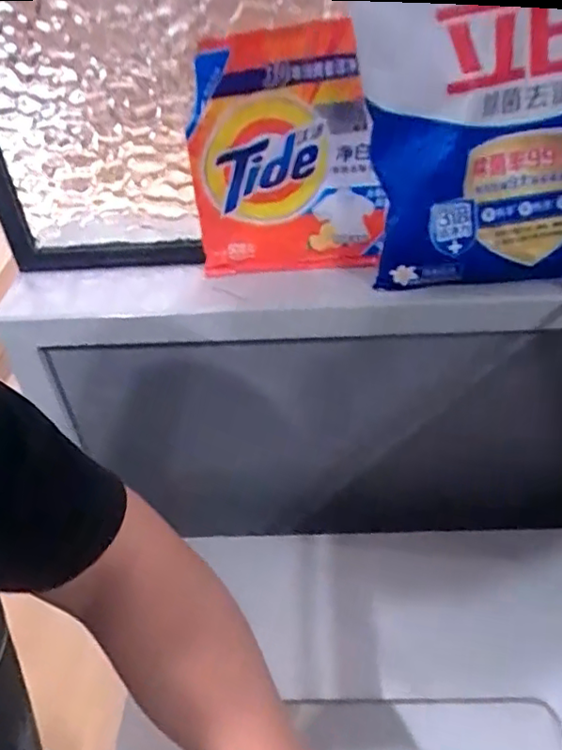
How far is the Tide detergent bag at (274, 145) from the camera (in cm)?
49.2
